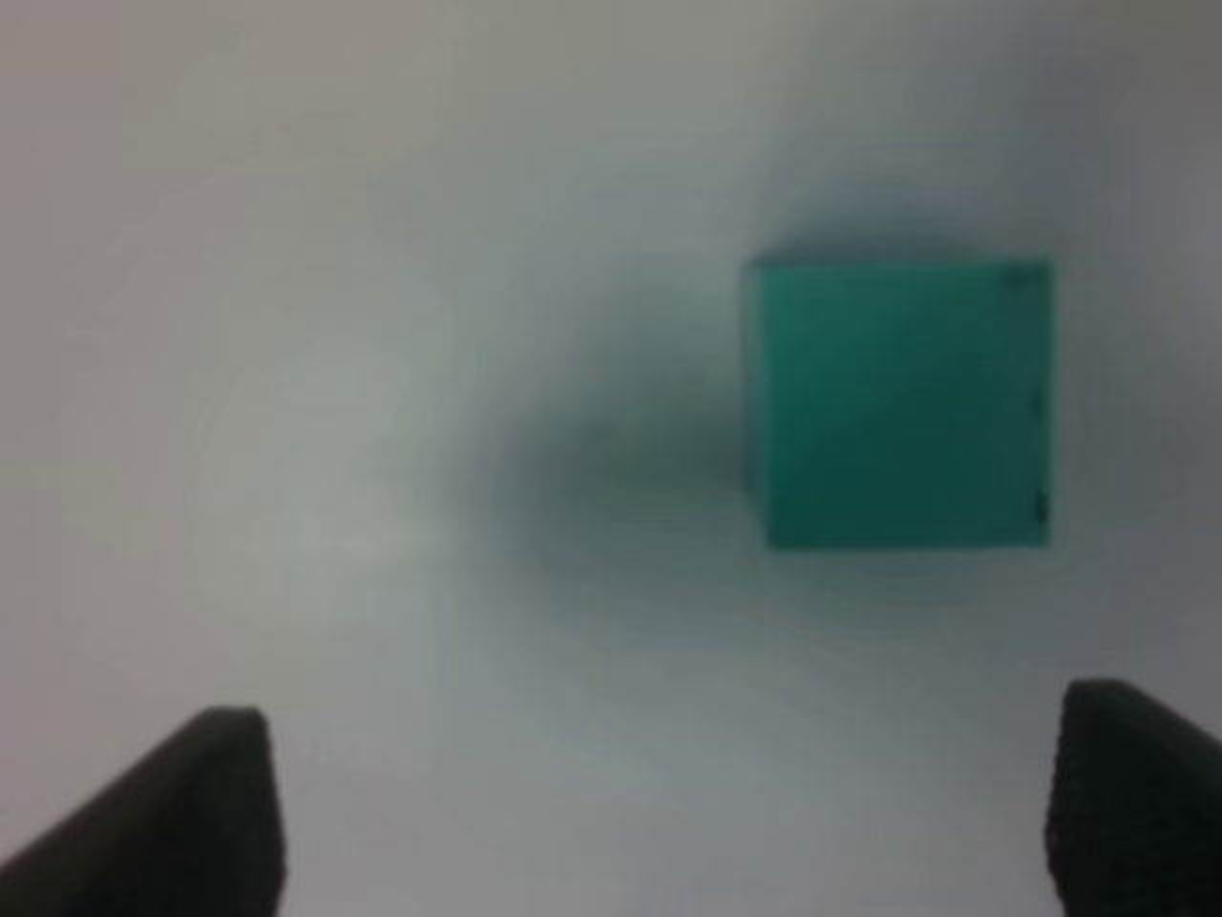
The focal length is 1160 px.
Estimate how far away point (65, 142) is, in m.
0.196
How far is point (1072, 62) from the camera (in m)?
0.195
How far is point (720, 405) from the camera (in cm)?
19.9
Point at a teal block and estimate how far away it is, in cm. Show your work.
Pixel: (902, 377)
Edge pixels: (898, 264), (901, 547)
Span in the image = √((901 - 898)² + (547 - 264)²) = 283 px
Real span ≈ 3.9 cm
Depth = focal length × real span / span in the image = 1160 × 3.9 / 283 = 16.0 cm
